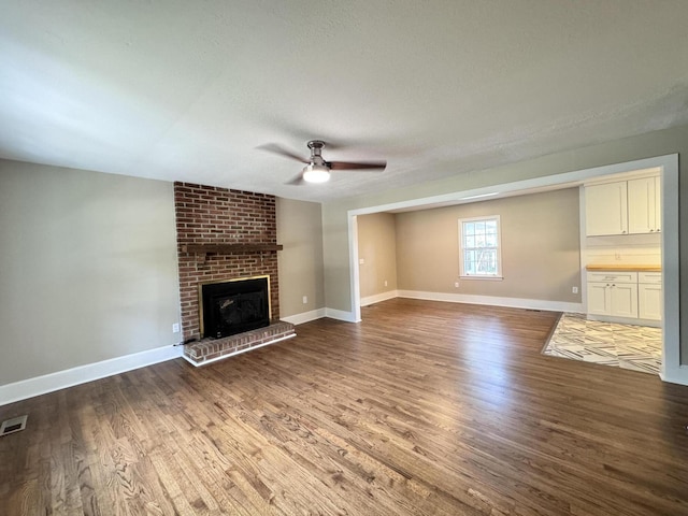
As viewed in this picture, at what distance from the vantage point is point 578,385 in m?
2.73

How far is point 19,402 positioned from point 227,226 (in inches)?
117

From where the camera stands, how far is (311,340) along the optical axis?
448cm

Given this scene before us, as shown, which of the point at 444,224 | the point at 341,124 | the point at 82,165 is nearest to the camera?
the point at 341,124

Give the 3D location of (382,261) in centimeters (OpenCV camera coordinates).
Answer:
(105, 10, 759)

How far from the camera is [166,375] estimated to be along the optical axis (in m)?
3.37

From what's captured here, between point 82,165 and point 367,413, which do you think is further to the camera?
point 82,165

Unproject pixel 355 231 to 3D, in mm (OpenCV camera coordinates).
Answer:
(224, -522, 5480)

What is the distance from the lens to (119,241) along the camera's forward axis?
139 inches

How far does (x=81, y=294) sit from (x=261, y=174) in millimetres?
2560

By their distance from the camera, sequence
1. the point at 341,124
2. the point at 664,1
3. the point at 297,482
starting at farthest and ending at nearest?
1. the point at 341,124
2. the point at 297,482
3. the point at 664,1

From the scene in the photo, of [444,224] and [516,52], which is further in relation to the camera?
[444,224]

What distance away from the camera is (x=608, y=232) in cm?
484

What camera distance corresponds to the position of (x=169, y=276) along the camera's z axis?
155 inches

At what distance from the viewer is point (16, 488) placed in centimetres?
177

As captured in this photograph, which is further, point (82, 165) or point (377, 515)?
point (82, 165)

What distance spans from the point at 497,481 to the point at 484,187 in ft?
10.8

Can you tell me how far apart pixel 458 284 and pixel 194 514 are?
6542 millimetres

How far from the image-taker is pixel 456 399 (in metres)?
2.57

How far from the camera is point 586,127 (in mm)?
2527

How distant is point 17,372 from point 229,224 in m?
2.85

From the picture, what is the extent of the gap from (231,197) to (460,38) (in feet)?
13.0

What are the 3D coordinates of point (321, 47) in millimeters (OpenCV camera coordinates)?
(-114, -1083, 1426)
